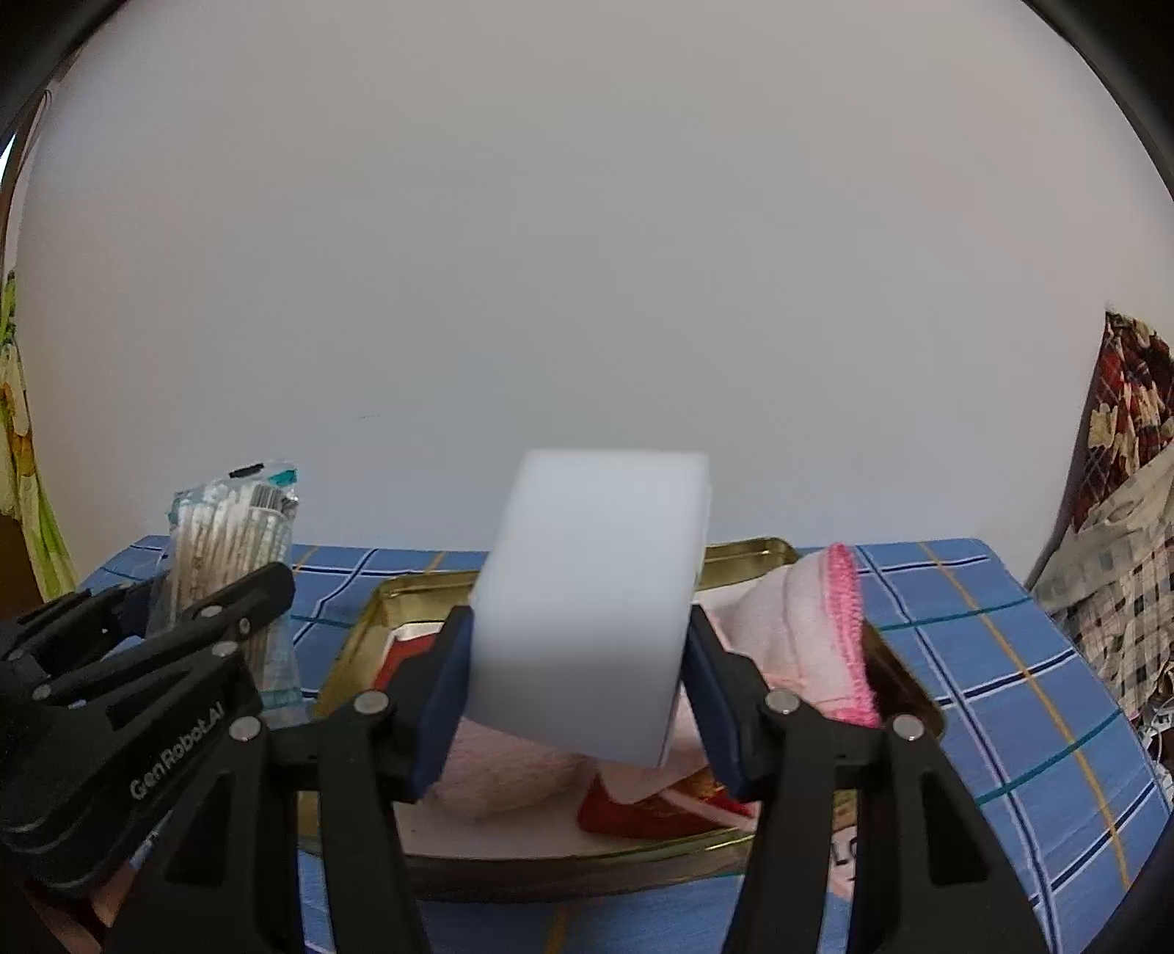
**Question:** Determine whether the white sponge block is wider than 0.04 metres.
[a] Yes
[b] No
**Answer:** a

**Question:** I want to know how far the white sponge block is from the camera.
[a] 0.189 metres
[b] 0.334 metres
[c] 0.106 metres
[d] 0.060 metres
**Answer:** c

